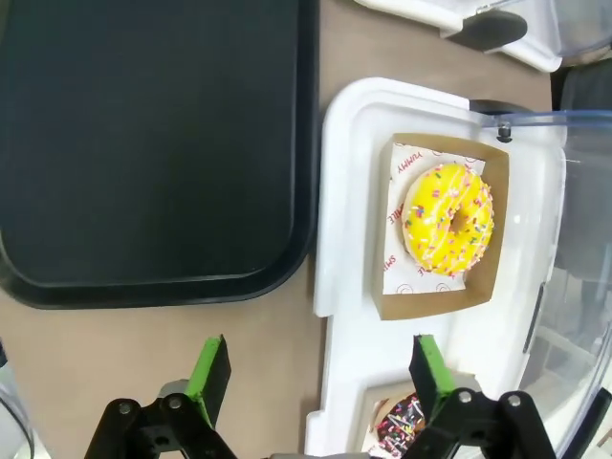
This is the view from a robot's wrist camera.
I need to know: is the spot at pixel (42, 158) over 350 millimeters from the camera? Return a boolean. False
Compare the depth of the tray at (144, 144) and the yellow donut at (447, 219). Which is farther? In this photo, of the tray at (144, 144) and the yellow donut at (447, 219), the more distant one is the yellow donut.
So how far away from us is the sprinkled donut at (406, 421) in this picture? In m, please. The sprinkled donut at (406, 421) lies at roughly 0.29 meters from the camera.
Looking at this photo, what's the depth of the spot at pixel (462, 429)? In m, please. The spot at pixel (462, 429) has a depth from the camera of 0.09 meters.
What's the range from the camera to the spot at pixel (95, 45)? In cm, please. The camera sees the spot at pixel (95, 45) at a depth of 19 centimeters.
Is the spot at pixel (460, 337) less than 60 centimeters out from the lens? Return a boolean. True
